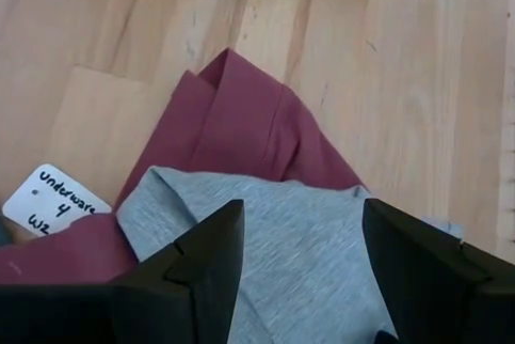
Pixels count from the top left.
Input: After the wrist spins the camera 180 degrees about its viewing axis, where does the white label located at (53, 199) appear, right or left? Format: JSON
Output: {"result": "right"}
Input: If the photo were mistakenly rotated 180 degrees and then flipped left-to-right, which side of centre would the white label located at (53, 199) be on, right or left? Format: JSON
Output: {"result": "left"}
